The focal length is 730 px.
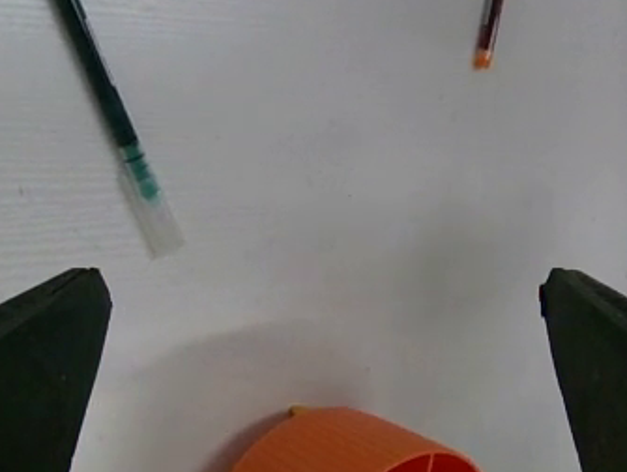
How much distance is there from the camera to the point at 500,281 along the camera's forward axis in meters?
0.534

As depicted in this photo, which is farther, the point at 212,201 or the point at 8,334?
the point at 212,201

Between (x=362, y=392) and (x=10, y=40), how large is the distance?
0.925ft

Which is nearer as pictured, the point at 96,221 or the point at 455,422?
the point at 96,221

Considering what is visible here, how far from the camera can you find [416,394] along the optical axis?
491mm

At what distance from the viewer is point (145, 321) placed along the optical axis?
0.355m

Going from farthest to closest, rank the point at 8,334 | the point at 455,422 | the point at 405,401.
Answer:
the point at 455,422 > the point at 405,401 > the point at 8,334

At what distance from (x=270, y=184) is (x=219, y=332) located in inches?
3.19

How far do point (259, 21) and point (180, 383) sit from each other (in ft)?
0.609

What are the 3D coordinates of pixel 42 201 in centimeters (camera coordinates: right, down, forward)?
(-11.5, -1.5, 31.5)

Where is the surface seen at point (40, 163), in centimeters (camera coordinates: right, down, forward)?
(-11.4, -3.0, 31.2)

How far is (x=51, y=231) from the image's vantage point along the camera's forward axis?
320 mm

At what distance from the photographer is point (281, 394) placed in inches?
16.42

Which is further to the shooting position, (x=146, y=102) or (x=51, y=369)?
(x=146, y=102)

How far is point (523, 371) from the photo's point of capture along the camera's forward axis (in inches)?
22.45

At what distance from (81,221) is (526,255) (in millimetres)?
347

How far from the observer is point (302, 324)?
418mm

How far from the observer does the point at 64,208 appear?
0.322 m

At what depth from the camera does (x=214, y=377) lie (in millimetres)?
386

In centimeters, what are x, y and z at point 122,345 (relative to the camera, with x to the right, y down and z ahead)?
(-8.9, 5.1, 35.0)

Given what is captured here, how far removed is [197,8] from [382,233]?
0.580ft

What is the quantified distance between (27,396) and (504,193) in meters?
0.448

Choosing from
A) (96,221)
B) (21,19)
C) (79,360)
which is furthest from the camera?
(96,221)
